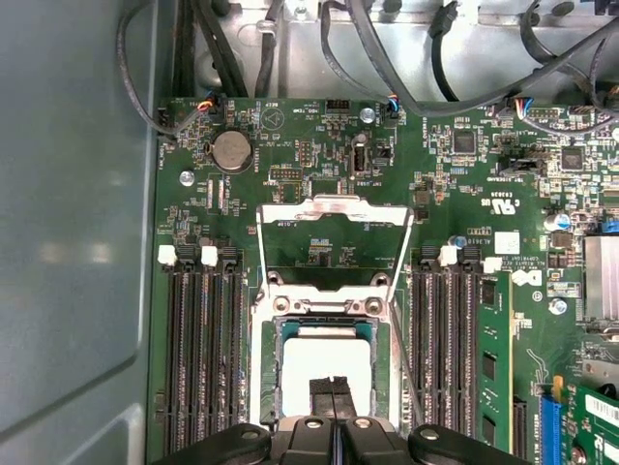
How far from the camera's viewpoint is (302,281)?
7.83 inches

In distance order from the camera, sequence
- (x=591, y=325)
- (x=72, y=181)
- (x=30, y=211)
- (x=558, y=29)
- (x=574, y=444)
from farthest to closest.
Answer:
1. (x=558, y=29)
2. (x=591, y=325)
3. (x=574, y=444)
4. (x=72, y=181)
5. (x=30, y=211)

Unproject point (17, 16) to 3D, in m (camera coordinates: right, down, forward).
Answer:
(-0.084, -0.063, 0.110)

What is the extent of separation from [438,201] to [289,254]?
83mm

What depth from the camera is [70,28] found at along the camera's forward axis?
0.133 meters

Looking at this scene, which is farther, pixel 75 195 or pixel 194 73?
pixel 194 73

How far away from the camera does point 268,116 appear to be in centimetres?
20.4

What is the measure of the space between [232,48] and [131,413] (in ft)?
0.669

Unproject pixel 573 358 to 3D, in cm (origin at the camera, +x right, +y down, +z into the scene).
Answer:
(13.8, 6.3, 19.7)

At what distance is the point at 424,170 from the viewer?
0.664 ft

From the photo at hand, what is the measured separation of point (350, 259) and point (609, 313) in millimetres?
130

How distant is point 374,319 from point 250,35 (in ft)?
0.580

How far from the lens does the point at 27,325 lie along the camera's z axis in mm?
114

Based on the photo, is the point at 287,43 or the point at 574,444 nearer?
the point at 574,444

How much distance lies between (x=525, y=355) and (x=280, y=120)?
177 mm

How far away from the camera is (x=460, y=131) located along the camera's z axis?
0.667ft

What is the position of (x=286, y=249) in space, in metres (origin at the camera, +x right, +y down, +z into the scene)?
(-0.011, 0.007, 0.200)

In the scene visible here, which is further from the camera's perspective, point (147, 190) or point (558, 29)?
point (558, 29)

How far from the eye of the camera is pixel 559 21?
222 mm

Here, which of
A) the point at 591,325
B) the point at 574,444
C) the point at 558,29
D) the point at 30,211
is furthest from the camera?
the point at 558,29

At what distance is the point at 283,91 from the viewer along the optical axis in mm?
220

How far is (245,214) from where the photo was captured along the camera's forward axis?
20.1cm

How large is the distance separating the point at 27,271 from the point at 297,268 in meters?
0.116
